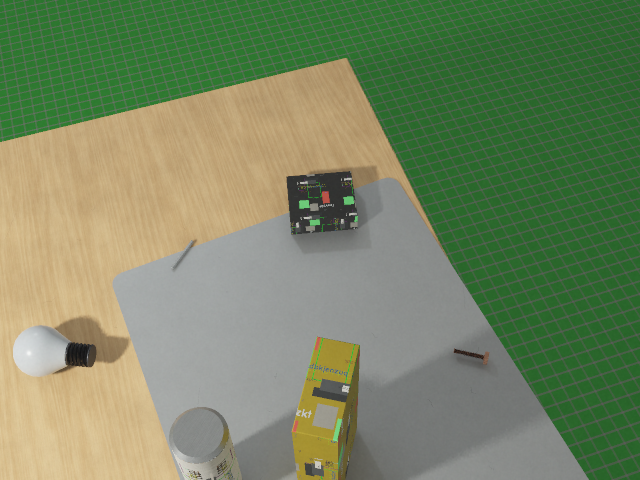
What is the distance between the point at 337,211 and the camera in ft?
3.333

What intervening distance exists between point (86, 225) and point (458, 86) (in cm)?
155.9

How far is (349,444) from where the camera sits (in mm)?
821

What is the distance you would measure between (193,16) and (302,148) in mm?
1613

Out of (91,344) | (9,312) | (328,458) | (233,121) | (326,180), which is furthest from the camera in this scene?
(233,121)

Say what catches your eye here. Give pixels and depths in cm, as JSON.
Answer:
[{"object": "box", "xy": [321, 202], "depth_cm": 102.4}]

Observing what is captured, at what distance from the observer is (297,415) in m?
0.697

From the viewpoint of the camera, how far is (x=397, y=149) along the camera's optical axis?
2253 millimetres

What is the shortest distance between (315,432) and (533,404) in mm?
312

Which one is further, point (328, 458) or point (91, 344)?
point (91, 344)

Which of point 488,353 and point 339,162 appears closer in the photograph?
point 488,353

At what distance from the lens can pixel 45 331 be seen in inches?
35.55

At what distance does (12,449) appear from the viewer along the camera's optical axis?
2.890 ft

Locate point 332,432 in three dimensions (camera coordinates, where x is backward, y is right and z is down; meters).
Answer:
(-0.688, 0.010, 0.157)

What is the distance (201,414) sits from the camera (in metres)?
0.754

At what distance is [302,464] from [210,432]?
0.284 ft

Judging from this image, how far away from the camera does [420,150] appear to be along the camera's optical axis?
7.381 ft

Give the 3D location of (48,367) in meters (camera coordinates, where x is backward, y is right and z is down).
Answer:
(-0.898, -0.290, 0.136)
